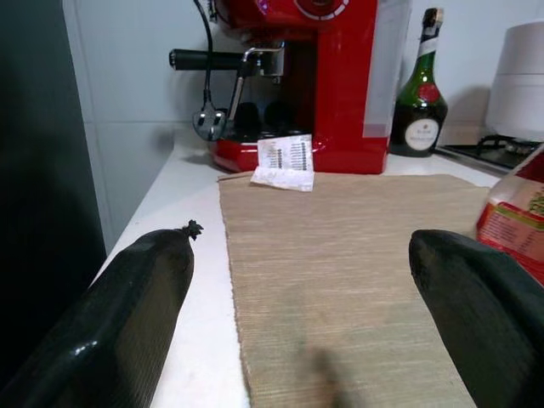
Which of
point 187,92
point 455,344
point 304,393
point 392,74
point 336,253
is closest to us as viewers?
point 455,344

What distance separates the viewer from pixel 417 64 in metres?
0.583

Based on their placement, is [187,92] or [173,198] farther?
[187,92]

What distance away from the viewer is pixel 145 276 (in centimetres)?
6.9

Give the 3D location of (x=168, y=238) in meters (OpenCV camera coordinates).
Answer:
(-0.027, 0.009, 0.088)

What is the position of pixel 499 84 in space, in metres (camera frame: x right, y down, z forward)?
(0.362, -0.193, 0.550)

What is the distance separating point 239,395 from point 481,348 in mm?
102

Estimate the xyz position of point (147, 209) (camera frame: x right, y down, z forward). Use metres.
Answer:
(-0.124, 0.005, 0.337)

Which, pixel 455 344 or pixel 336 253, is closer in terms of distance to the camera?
pixel 455 344

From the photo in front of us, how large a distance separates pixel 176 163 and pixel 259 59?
0.191m

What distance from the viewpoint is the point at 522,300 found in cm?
6.1

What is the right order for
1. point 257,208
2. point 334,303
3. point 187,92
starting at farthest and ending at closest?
1. point 187,92
2. point 257,208
3. point 334,303

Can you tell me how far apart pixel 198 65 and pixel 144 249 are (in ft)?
1.509

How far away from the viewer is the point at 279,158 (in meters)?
0.445

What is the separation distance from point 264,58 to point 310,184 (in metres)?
0.207

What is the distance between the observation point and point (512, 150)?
0.569 meters

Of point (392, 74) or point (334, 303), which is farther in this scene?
point (392, 74)

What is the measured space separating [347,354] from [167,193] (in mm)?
278

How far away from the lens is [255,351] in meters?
0.162

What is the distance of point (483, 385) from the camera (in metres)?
0.071

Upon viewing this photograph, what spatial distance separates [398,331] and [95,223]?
0.572m

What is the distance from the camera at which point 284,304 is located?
197 mm

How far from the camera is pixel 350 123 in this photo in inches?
17.83
